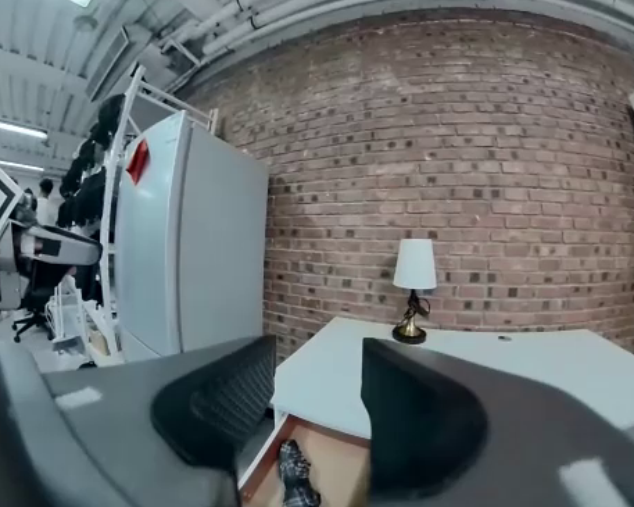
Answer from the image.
excess range of pixel column 337, row 286 relative to pixel column 167, row 171: 0.432 meters.
camera distance difference pixel column 285, row 342 vs pixel column 412, row 327: 0.377 meters.
lens-to-pixel column 222, row 81 distance: 1.289 meters.
pixel column 373, row 214 depth (from camera): 0.906 meters.
distance from pixel column 222, row 81 to pixel column 373, row 214: 1.609 meters.
pixel column 337, row 286 ↔ pixel column 412, row 327 distance: 0.380 meters.
range pixel column 285, row 342 to pixel column 454, row 129: 1.338 meters.
pixel column 454, row 129 depth estimate: 0.740 meters.
